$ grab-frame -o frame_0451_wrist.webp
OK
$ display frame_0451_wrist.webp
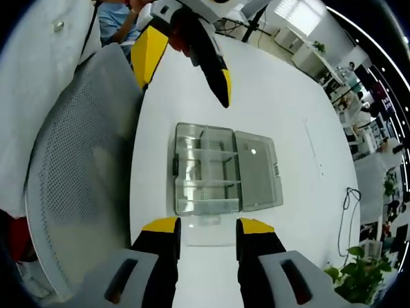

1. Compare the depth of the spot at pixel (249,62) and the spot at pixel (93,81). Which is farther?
I'd go with the spot at pixel (249,62).
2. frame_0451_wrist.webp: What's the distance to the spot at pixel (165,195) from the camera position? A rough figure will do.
It's 25 centimeters away.
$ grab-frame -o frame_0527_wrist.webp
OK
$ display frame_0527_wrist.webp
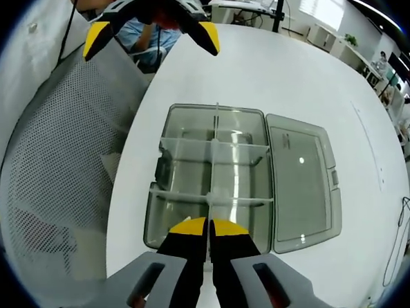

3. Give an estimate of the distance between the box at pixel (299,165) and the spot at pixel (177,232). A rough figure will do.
Somewhere around 16 centimeters.
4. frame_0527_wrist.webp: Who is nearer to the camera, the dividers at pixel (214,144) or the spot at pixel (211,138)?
The dividers at pixel (214,144), by the look of it.
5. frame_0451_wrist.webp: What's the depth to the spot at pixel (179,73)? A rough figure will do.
Close to 37 centimeters.
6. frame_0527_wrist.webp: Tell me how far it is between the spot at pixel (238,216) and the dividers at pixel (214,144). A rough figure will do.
roughly 9 centimeters
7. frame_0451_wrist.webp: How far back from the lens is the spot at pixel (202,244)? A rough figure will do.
It's about 23 centimeters away.
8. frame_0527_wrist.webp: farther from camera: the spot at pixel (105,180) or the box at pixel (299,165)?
I'd go with the spot at pixel (105,180).
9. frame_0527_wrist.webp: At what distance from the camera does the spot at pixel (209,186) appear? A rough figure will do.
It's about 17 centimeters away.
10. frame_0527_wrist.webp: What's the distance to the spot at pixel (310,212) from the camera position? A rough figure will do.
Roughly 13 centimeters.
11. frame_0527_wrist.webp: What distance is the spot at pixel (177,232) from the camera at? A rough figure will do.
8 centimeters from the camera.
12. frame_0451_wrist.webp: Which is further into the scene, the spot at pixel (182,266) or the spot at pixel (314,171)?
That would be the spot at pixel (314,171).
